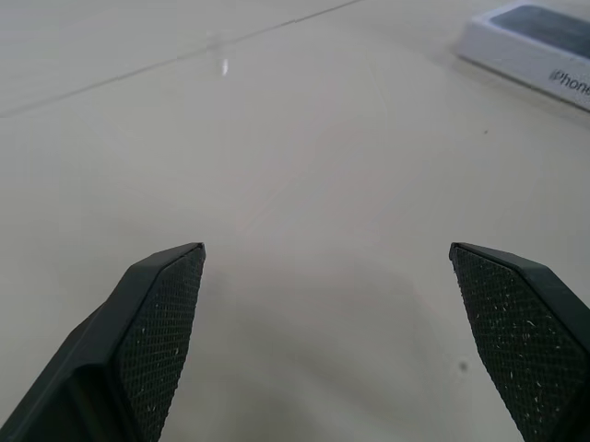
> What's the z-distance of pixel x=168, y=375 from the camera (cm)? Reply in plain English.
The camera is separated from pixel x=168, y=375 by 7.5 centimeters.
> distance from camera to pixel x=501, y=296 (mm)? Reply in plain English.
The z-distance from the camera to pixel x=501, y=296 is 79 millimeters.
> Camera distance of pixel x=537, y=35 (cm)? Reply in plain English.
Relative to the camera, pixel x=537, y=35 sits at a depth of 24.6 centimeters.
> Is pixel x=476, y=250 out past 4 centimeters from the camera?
yes
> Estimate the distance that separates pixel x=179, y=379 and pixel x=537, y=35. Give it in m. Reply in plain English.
Between pixel x=179, y=379 and pixel x=537, y=35, the distance is 0.301 meters.
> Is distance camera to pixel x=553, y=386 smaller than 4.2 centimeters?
no
